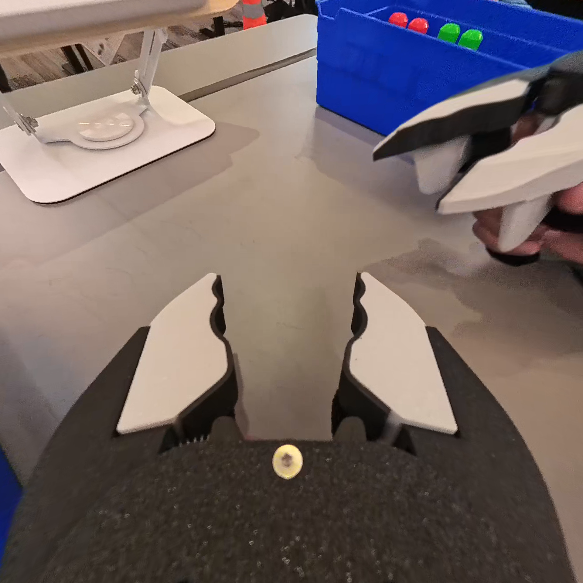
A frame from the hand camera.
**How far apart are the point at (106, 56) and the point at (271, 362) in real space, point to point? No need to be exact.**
246 cm

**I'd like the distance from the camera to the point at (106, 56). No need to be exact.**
161 cm

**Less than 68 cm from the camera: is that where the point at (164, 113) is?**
yes

